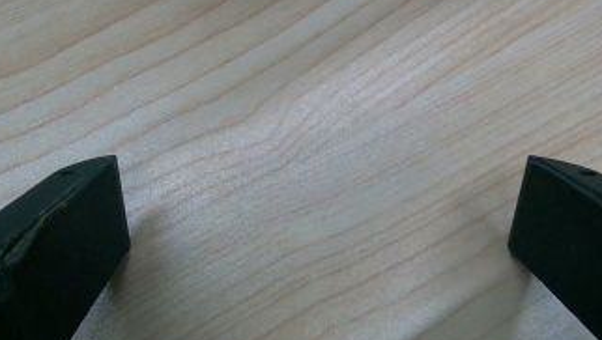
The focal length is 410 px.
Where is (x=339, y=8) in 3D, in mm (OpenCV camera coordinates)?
(15, -65, 164)

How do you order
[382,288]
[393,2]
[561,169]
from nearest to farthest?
1. [561,169]
2. [382,288]
3. [393,2]

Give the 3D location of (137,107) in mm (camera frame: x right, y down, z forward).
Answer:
(-58, -22, 141)

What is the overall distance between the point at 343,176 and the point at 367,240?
22mm

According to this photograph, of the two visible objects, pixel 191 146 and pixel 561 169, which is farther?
pixel 191 146

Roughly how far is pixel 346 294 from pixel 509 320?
0.155 ft

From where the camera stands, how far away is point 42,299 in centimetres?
6.3

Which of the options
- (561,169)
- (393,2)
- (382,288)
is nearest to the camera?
(561,169)

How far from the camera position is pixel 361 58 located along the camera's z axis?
0.507 ft

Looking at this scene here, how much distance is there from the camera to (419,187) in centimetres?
13.4

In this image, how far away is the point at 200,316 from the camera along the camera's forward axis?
0.379 feet

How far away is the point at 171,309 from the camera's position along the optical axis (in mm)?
116

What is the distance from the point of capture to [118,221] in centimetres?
8.9

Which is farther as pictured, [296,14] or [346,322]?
[296,14]

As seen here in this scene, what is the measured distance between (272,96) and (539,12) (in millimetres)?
116

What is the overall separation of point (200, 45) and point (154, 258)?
8.1 cm

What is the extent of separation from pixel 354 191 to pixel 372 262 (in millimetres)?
23

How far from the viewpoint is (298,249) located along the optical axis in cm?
12.4

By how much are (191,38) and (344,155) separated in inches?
2.95

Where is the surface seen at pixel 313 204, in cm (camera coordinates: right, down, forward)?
(0.4, 1.1, 13.0)

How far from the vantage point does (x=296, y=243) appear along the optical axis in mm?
125

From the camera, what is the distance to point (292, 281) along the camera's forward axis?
0.395 feet
